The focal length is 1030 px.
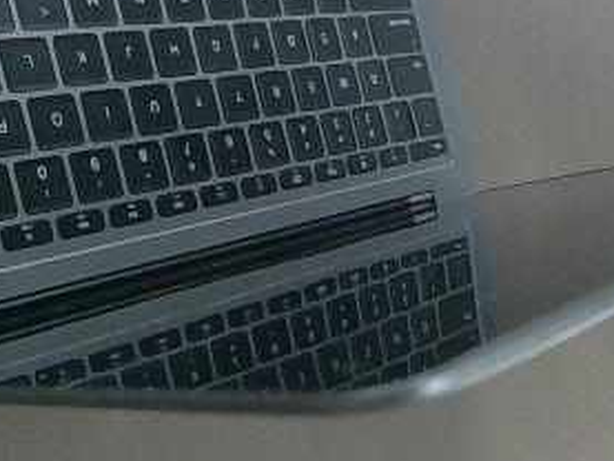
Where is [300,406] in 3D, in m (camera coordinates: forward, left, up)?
(0.110, 0.001, -0.019)

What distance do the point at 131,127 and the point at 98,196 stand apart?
28 mm

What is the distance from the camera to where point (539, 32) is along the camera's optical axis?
0.534 meters

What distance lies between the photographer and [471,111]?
0.482 metres

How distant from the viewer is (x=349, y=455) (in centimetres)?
39.2

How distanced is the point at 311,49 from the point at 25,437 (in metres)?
0.185

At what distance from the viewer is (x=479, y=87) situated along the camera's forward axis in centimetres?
48.9

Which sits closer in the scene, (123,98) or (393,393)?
(393,393)

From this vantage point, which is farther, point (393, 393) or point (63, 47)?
point (63, 47)

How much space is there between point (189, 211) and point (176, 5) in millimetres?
72

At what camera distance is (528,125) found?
0.511 meters

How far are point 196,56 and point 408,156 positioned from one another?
111 millimetres

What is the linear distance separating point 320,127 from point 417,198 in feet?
0.194

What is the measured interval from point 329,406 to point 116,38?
0.829 ft

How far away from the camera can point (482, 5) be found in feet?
1.646

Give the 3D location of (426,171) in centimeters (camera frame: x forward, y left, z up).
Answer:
(43.7, -5.0, 2.5)

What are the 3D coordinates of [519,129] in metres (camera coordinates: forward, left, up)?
(0.506, -0.104, 0.049)

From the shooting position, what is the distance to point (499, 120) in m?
0.496

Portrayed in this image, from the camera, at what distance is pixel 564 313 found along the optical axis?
0.138 meters

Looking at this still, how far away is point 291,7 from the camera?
1.302ft
